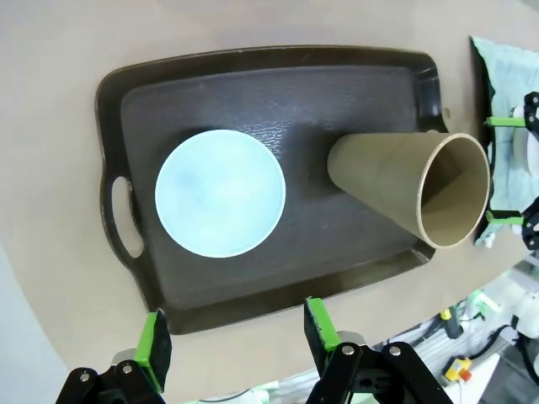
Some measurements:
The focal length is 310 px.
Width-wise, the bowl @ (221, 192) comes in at 114 millimeters.
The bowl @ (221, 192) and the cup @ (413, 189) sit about 160 millimeters from each other.
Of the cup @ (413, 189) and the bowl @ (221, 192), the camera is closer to the cup.
